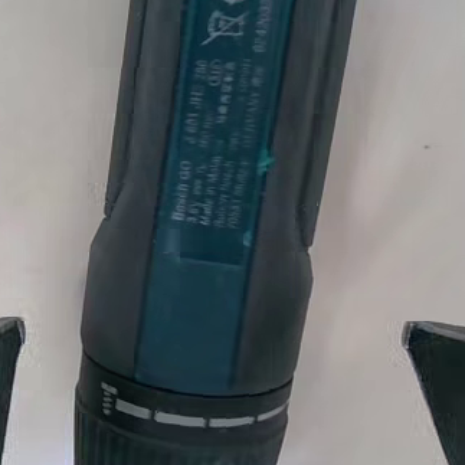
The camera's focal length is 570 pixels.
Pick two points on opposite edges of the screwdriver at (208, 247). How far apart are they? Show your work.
Real size ≈ 3.4 cm
Endpoints: (98, 230), (310, 264)
Size in the image = √((310 - 98)² + (264 - 230)²) = 215 px
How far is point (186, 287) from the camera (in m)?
0.09
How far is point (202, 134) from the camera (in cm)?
8.1
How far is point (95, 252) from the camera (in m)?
0.09
